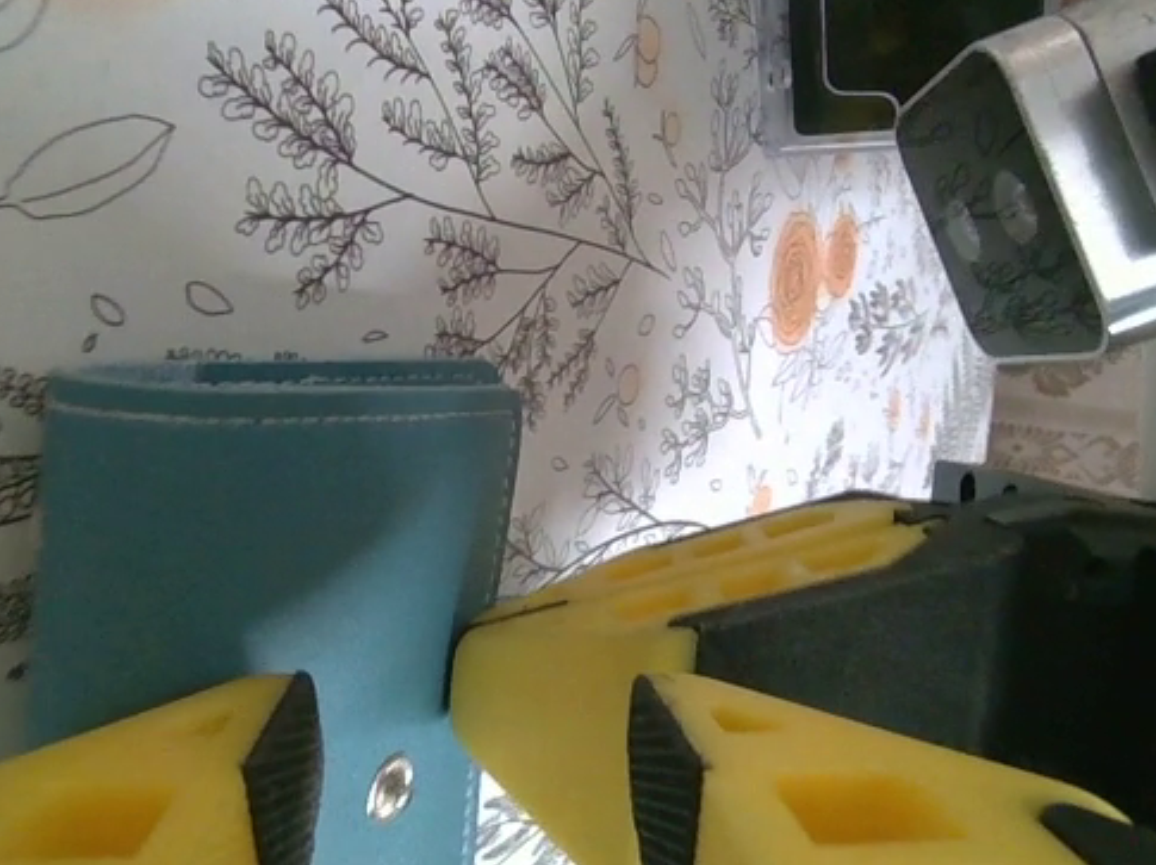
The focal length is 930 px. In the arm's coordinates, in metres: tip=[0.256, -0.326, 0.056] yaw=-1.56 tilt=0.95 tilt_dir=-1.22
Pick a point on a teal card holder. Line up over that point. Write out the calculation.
Teal card holder: pixel (253, 515)
Going straight down, the gripper lands at: (321, 653)
Offset right in the image ≈ -0.009 m
Offset up in the image ≈ 0.019 m
Image right, in the arm's axes = (cos(yaw), sin(yaw)) = (cos(-1.56), sin(-1.56)) = (0.011, -1.000)
Image up, in the arm's axes = (-sin(yaw), cos(yaw)) = (1.000, 0.011)
Move = offset right · image right + offset up · image up = -0.009 · (0.011, -1.000) + 0.019 · (1.000, 0.011) = (0.019, 0.009) m
Goal = tip + move = (0.256, -0.326) + (0.019, 0.009) = (0.275, -0.317) m
Distance to move = √(0.019² + 0.009²) = 0.021 m
Lined up to begin with (within 0.02 m)? 0.021 ≥ 0.02, so no
